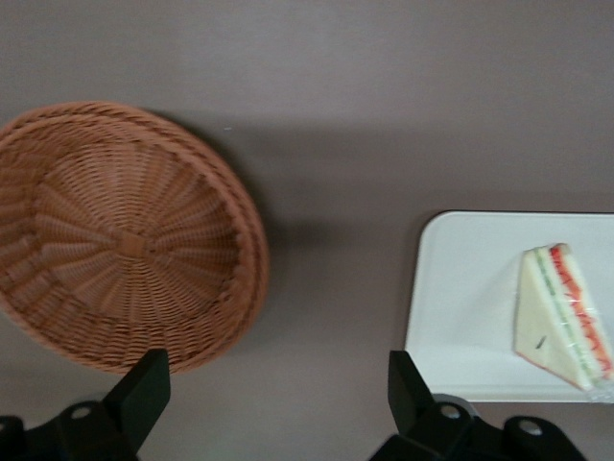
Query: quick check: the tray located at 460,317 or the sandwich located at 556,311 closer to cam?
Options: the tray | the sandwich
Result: the sandwich
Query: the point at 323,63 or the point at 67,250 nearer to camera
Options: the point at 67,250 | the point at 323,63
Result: the point at 323,63
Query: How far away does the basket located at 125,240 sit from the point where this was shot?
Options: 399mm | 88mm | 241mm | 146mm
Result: 399mm
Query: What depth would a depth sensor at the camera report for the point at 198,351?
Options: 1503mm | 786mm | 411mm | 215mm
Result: 411mm
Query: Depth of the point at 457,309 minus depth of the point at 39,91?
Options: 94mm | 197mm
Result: 94mm
